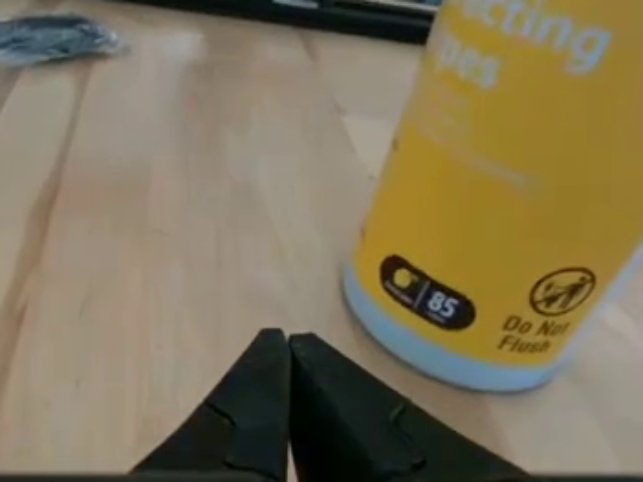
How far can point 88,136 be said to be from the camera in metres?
0.354

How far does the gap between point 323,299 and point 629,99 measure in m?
0.148

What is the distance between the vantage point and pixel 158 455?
0.197 ft

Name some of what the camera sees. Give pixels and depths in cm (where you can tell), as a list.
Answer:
- tall yellow wipes canister [552,156]: 20.2 cm
- dark clear-wrapped packet [43,39]

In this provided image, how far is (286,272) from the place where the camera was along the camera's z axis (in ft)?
0.973

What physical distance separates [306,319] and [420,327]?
0.167ft

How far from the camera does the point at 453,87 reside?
21.2 cm

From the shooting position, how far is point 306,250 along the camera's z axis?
12.43 inches

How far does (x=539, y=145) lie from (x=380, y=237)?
2.97 inches

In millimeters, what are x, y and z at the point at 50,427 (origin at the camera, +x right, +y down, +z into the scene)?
(-93, 64, 191)

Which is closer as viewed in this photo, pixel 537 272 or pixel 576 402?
pixel 537 272

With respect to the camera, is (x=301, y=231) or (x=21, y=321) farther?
(x=301, y=231)

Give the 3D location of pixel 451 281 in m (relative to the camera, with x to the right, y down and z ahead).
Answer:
(0.048, 0.015, 0.236)

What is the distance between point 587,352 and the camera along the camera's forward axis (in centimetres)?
30.7

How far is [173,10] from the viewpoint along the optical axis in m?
0.597

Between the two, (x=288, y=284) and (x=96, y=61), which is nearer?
(x=288, y=284)

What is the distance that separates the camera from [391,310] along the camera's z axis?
257 millimetres

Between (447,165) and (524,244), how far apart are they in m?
0.038
